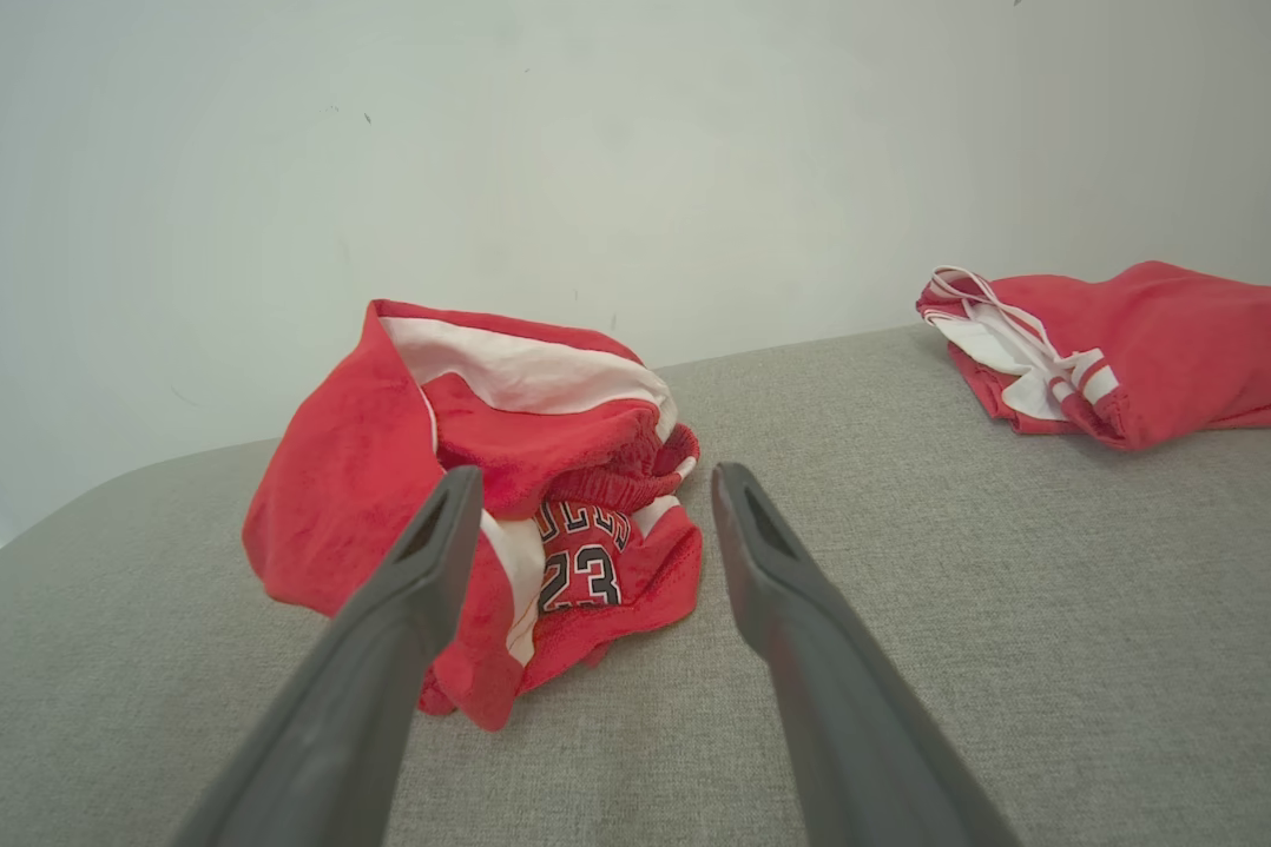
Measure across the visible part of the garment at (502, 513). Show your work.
True size ~ 15.0 cm
Edge pixels: (319, 387), (665, 625)
Size in pixels = sqrt((665 - 319)**2 + (625 - 387)**2) = 420 px
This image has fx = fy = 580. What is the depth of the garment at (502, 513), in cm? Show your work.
Depth = focal length * true size / size in pixels = 580 * 15.0 / 420 = 20.7 cm
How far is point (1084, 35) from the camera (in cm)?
43.6
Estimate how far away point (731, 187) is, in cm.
53.0
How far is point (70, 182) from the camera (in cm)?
61.5
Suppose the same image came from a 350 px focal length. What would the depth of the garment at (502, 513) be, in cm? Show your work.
Depth = focal length * true size / size in pixels = 350 * 15.0 / 420 = 12.5 cm
